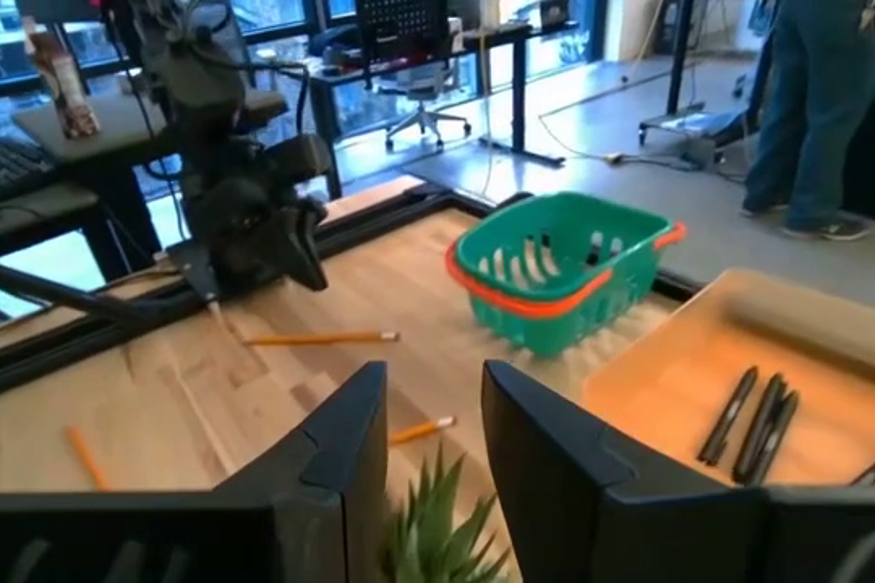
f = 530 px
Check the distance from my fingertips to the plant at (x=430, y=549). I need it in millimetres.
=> 197
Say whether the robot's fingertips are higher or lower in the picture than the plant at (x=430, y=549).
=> higher
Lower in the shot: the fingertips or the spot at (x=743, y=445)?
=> the spot at (x=743, y=445)
